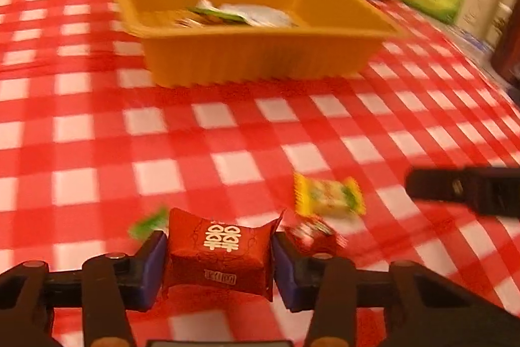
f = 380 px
the yellow-green snack packet how wide
Give it in mm. Best guess: 26 mm.
Which one is closer to the lens, the orange tray or the red wrapped candy at (220, 255), in this image? Should be the red wrapped candy.
What's the distance from my viewpoint to the yellow-green snack packet, in mm? 237 mm.
